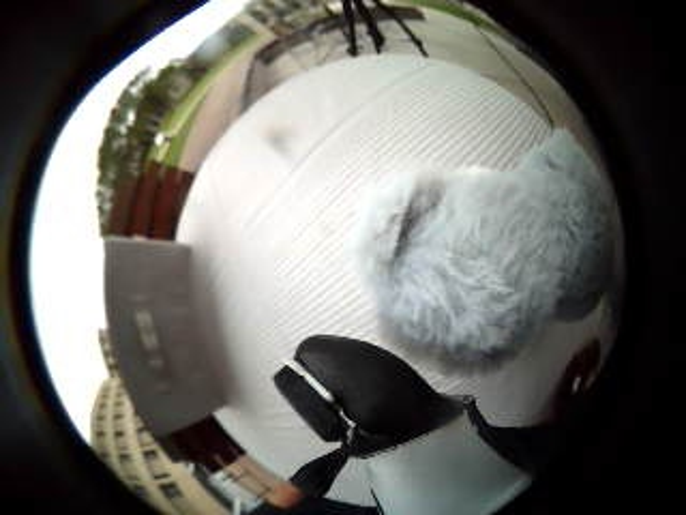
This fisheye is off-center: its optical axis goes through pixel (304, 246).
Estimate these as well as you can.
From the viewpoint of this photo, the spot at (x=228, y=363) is 19.8 cm away.
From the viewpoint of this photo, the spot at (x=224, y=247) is 20.6 cm away.
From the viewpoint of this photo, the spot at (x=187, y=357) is 20.8 cm away.
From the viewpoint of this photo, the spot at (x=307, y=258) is 13.9 cm away.
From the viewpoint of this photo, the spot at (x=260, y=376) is 16.4 cm away.
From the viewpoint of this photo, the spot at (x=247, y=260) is 17.9 cm away.
